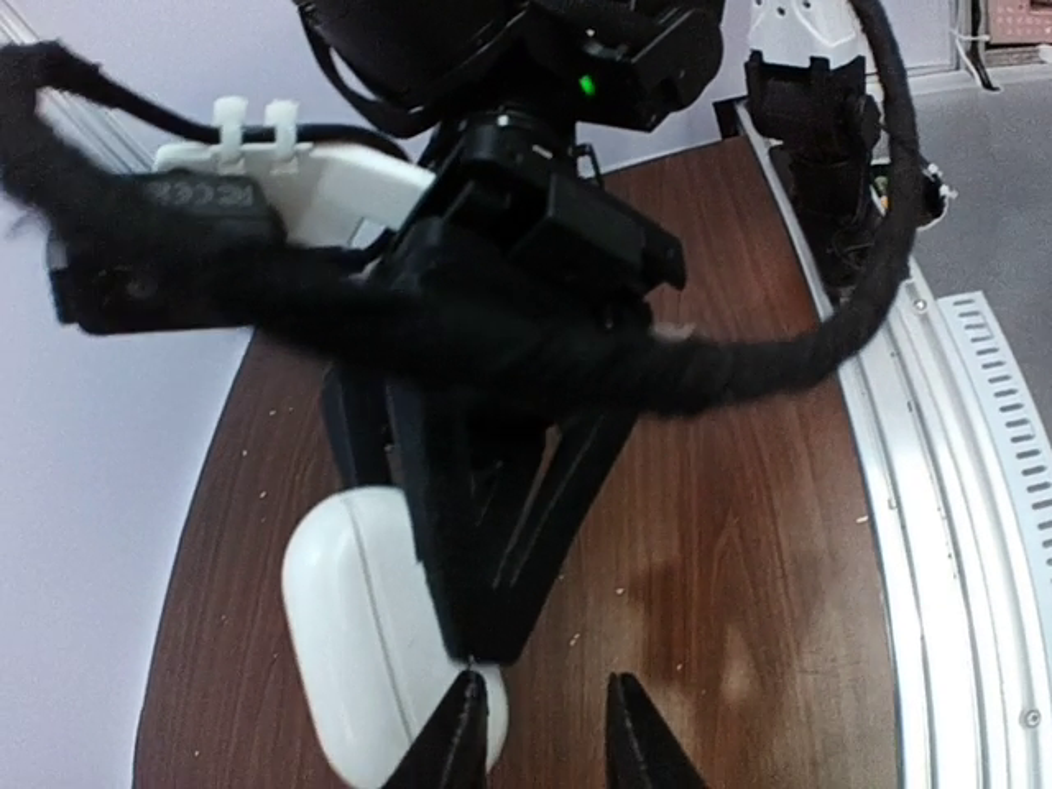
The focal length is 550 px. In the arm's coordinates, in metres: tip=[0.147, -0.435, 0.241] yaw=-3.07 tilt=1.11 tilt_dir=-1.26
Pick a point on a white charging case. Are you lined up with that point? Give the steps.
White charging case: at (378, 669)
Going straight down, the gripper lands at: (725, 729)
Error right in the image ≈ -0.025 m
Error up in the image ≈ 0.003 m
Image right, in the arm's axes = (cos(yaw), sin(yaw)) = (cos(-3.07), sin(-3.07)) = (-0.997, -0.072)
Image up, in the arm's axes = (-sin(yaw), cos(yaw)) = (0.072, -0.997)
Move = error right * image right + error up * image up = -0.025 * (-0.997, -0.072) + 0.003 * (0.072, -0.997) = (0.025, -0.001) m
Target = tip + move = (0.147, -0.435) + (0.025, -0.001) = (0.172, -0.436) m
Length of the move = sqrt(0.025^2 + (-0.001)^2) = 0.025 m
Lined up (within 0.02 m)? 0.025 >= 0.02, so no
